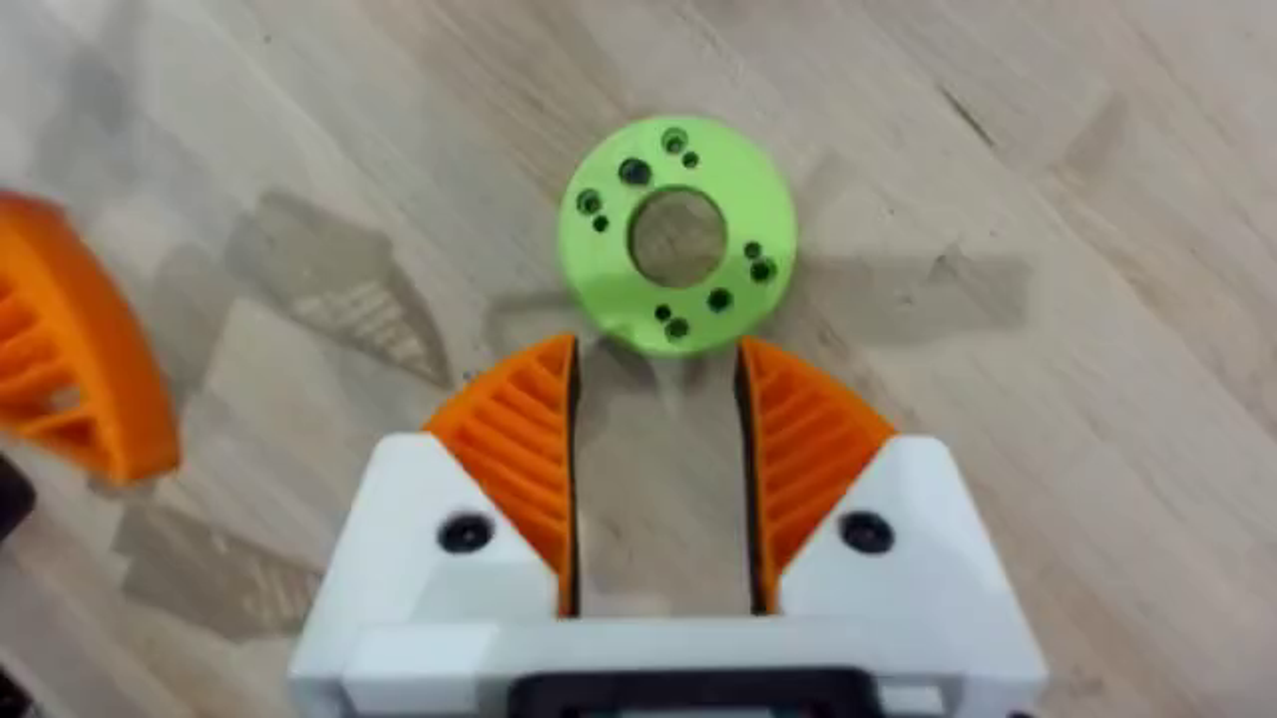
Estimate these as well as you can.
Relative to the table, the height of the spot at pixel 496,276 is zero centimetres.
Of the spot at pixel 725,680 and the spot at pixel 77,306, the spot at pixel 725,680 is higher.
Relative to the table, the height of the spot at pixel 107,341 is fifteen centimetres.
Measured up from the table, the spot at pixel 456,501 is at eighteen centimetres.
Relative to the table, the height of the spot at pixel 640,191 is two centimetres.
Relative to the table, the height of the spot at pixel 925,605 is nineteen centimetres.
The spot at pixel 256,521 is zero centimetres above the table.
